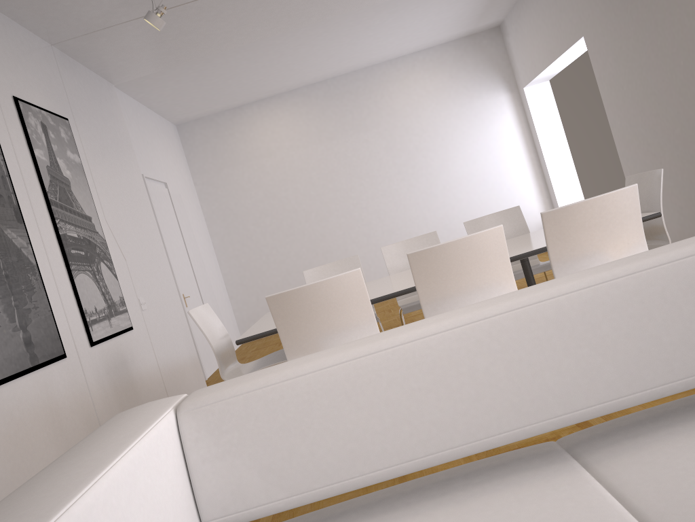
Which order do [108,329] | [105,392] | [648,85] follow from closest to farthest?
[105,392] → [108,329] → [648,85]

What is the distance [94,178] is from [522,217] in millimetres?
3553

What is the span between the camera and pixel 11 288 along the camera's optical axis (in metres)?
3.37

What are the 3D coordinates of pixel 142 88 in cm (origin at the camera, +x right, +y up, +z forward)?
(-245, 191, 717)

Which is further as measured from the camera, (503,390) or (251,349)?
(251,349)

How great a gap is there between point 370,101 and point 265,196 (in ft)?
7.14

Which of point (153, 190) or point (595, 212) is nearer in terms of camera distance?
point (595, 212)

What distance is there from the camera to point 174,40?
18.5 feet

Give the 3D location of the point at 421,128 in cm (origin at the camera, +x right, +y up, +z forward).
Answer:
(113, 184, 923)

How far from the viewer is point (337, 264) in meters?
4.91

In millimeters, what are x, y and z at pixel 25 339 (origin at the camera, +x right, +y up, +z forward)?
(-1792, -506, 3349)

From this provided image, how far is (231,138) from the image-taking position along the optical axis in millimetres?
9250

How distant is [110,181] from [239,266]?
4.02m

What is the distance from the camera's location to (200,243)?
857 centimetres

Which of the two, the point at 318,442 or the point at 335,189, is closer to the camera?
the point at 318,442

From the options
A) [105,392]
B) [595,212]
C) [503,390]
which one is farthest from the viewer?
[105,392]

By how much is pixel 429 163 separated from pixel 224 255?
11.4 ft

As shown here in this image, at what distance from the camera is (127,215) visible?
5.56 metres

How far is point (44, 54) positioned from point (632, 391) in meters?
5.03

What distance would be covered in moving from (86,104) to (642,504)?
216 inches

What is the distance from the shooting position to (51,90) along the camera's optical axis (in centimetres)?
474

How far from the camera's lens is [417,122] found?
922 cm

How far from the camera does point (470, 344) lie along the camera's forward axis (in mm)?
1196
